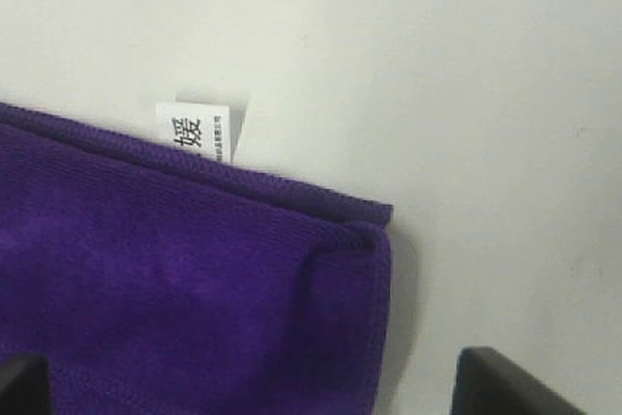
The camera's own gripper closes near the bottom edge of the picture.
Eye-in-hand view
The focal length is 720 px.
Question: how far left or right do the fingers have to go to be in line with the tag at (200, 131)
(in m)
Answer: 0.012 meters to the left

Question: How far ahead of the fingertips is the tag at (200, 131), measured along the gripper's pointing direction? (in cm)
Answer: 12.9 centimeters

